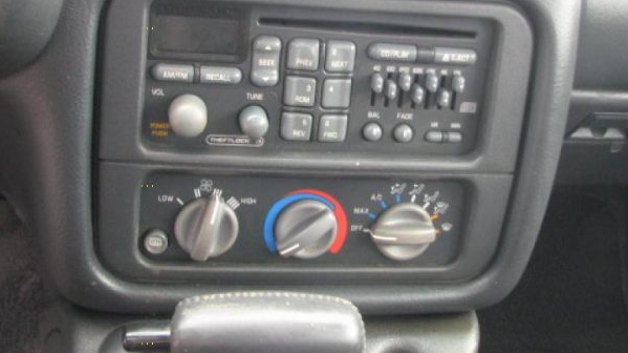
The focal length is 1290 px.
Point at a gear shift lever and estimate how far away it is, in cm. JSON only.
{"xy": [265, 347], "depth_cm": 60.0}
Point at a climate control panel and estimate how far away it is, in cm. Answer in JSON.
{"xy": [298, 220], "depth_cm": 69.9}
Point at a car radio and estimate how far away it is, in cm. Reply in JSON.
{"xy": [304, 132], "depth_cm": 68.1}
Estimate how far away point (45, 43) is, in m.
0.631
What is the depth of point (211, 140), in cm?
67.7
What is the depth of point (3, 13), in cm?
59.8
